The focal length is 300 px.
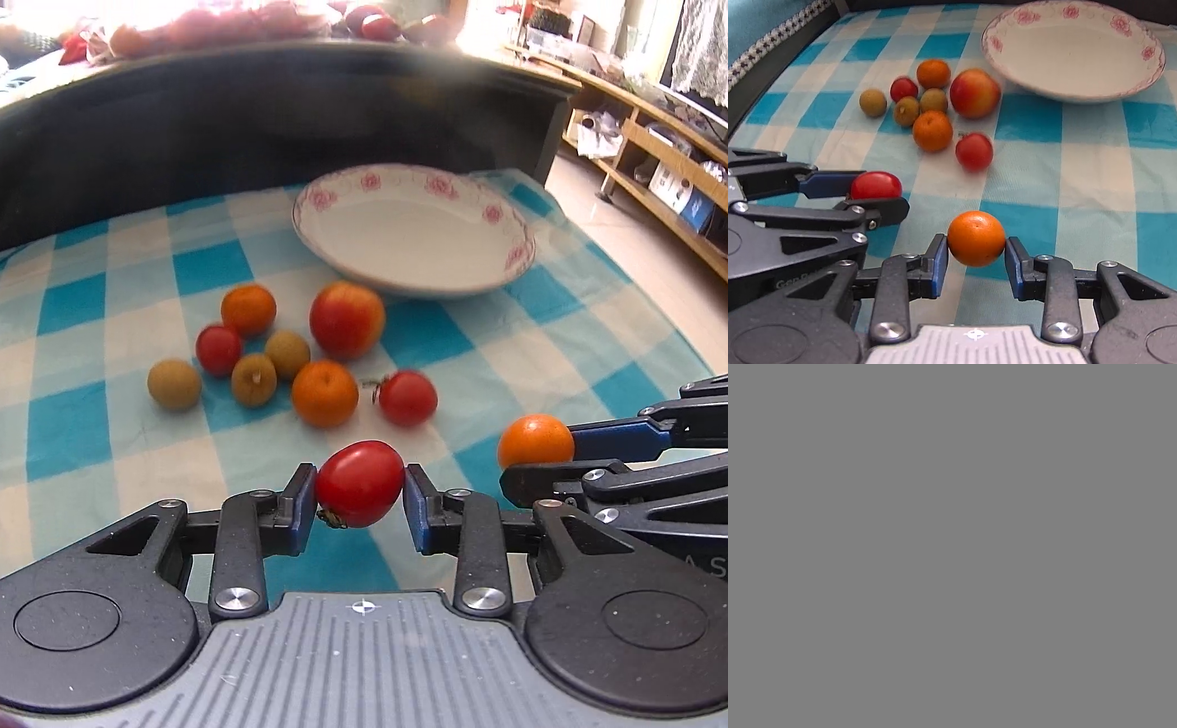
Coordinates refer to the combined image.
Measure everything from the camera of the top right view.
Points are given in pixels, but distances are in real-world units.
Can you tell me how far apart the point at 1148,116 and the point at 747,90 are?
1.597ft

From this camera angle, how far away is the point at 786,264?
0.274 feet

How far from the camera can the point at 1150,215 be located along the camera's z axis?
0.544ft

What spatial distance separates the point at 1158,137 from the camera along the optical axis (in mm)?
193

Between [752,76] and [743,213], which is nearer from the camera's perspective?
[743,213]

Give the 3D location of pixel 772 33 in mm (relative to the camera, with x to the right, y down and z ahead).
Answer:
(-277, -220, 344)

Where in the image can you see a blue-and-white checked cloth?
[1131,176]

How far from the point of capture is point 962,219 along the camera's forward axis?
13.7cm

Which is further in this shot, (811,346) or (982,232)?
(982,232)

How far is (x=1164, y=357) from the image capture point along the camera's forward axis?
39mm

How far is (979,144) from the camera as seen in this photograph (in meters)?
0.207

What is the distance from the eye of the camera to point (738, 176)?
0.123 metres

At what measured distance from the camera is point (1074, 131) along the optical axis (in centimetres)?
21.8

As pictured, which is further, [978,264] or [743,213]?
[978,264]

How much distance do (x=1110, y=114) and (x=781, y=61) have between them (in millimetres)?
462

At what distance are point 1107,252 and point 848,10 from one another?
1.685 feet

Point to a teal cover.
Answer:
[734,18]

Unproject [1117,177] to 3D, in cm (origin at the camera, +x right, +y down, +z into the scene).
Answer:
(11.7, -0.2, 18.8)

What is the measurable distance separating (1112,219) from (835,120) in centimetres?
26.7
